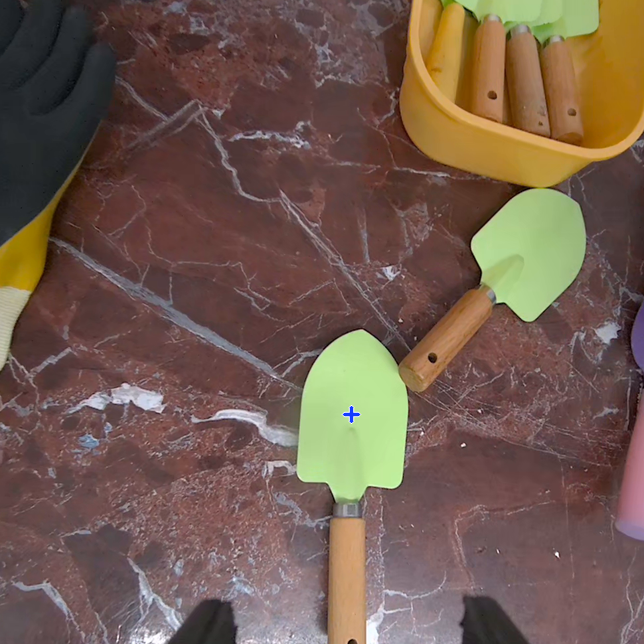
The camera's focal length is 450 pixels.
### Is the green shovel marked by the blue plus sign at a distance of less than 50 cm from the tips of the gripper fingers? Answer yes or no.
Yes

